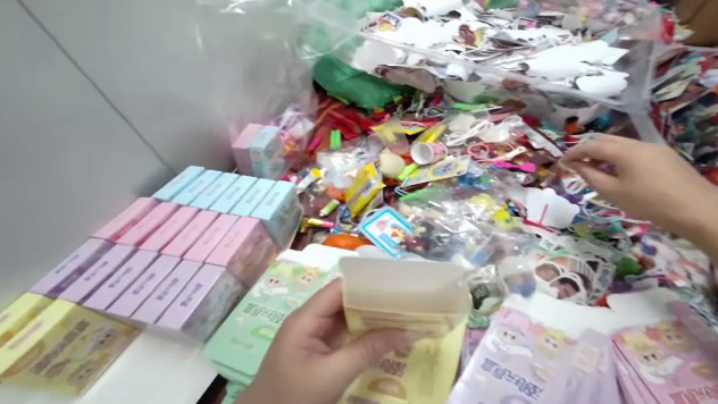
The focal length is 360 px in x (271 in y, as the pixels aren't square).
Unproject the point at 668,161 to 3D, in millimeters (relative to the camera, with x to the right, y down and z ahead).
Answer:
(227, -39, 242)

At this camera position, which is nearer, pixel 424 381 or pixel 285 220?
pixel 424 381

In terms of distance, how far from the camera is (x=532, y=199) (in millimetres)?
418

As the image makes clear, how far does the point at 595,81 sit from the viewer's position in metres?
0.407

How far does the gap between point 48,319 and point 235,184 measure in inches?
7.96

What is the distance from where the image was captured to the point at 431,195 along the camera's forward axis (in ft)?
1.287

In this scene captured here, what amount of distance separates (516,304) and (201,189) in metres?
0.358

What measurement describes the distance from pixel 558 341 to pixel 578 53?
0.462 metres

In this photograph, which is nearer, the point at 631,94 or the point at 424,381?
the point at 424,381

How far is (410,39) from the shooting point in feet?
1.630

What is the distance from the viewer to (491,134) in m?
0.429

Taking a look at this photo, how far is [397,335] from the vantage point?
9.16 inches

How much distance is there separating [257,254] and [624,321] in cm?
35.2

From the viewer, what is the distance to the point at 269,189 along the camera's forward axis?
15.86 inches

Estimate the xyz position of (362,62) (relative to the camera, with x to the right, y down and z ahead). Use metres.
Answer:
(0.004, -0.293, 0.527)

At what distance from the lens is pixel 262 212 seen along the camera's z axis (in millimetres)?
381

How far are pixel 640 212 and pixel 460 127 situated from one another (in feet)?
0.861

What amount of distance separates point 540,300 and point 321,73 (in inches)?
22.77

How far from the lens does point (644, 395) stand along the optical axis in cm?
29.0

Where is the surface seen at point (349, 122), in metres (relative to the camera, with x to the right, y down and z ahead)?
(-0.017, -0.182, 0.591)
